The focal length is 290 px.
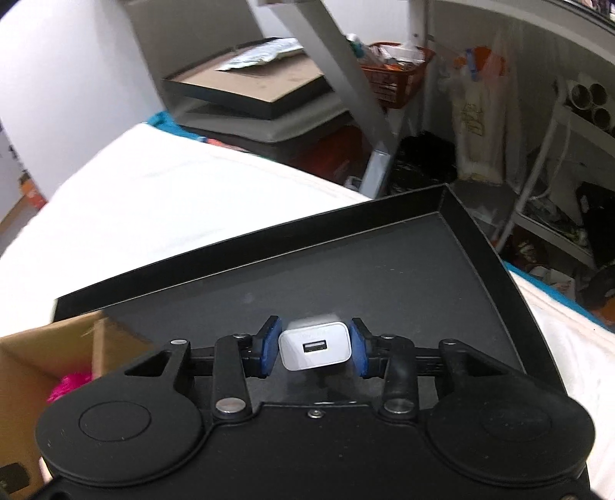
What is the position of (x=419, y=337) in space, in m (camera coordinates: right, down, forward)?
(0.069, 0.056, 0.178)

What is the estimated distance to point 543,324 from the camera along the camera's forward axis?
0.159m

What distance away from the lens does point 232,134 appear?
1.400 feet

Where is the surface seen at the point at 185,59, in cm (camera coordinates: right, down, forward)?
(-32.7, -48.5, 53.7)

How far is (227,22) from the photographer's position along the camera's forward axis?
1.880 ft

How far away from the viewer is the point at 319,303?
20.1cm

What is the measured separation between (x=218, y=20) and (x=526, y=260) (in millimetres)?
1006

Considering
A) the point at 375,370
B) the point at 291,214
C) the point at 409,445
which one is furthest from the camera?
the point at 291,214

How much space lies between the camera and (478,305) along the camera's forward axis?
7.25 inches

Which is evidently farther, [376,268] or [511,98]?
[511,98]

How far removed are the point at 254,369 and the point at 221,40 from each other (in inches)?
32.48

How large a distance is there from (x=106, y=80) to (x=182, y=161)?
3.913ft

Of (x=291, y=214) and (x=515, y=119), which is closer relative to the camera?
(x=291, y=214)

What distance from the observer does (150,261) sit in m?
0.248

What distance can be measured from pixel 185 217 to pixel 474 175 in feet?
1.563

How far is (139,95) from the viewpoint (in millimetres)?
1076

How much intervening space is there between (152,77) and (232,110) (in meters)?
0.267

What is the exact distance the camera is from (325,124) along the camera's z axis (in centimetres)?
44.7

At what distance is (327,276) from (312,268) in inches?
0.56

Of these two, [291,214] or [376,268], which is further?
[291,214]

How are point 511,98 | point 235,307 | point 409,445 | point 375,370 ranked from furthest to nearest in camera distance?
point 511,98 → point 235,307 → point 375,370 → point 409,445

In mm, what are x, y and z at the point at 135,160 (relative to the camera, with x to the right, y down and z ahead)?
(-300, -156, 388)

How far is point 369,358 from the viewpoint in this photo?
0.091 meters
